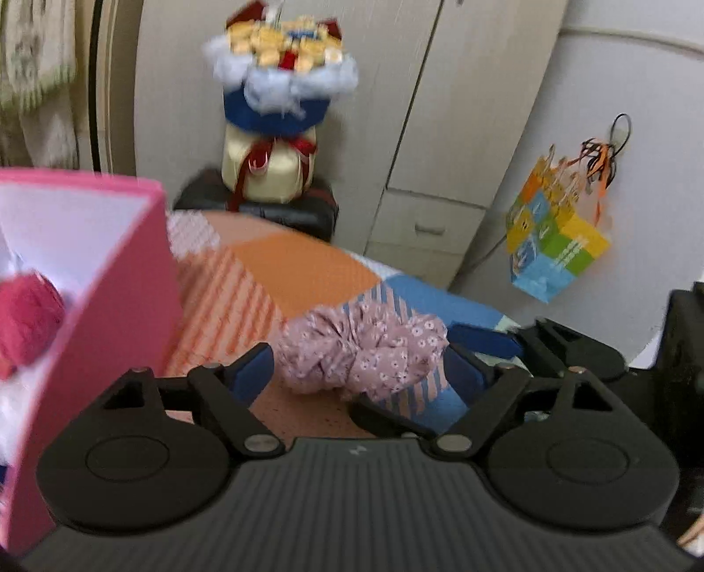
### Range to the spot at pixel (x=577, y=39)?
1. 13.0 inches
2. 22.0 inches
2. 22.0 inches

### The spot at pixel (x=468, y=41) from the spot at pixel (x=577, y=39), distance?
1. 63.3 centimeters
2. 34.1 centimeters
2. 34.1 centimeters

